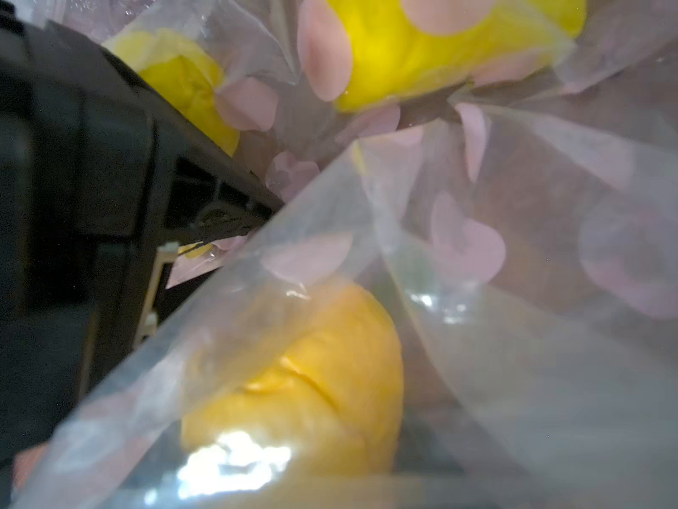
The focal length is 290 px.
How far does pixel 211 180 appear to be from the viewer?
68 mm

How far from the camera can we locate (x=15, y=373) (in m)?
0.04

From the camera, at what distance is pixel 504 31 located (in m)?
0.07

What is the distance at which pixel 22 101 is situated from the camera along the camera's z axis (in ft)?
0.13

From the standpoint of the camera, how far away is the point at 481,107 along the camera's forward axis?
88 millimetres
